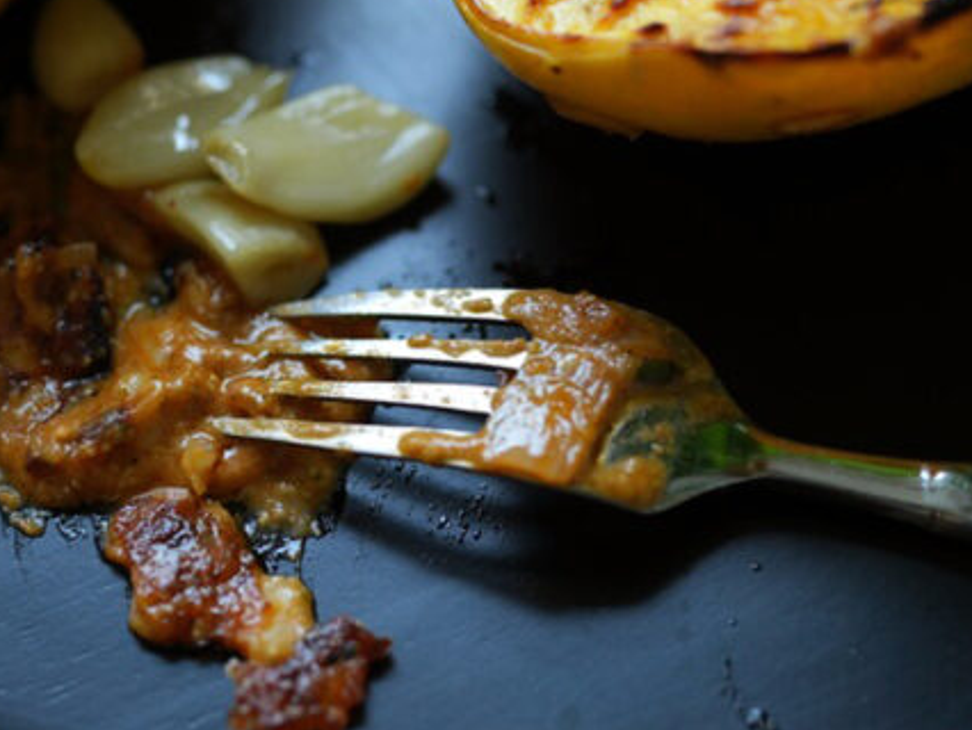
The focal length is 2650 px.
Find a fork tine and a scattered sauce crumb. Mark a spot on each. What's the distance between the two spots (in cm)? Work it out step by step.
Fork tine: pixel (402, 350), depth ≈ 29.5 cm
Scattered sauce crumb: pixel (201, 578), depth ≈ 28.2 cm
Difference across the image ≈ 3.1 cm
Depth difference = 29.5 − 28.2 = 1.3 cm
Total distance = √(difference across the image² + depth difference²) = √(3.1² + 1.3²) = 3.4 cm
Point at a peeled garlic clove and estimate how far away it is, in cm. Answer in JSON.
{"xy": [329, 156], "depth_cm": 31.6}
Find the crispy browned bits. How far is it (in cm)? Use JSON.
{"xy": [309, 685], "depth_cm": 27.3}
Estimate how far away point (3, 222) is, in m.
0.319
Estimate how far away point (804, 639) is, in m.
0.276
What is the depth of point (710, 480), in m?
0.282
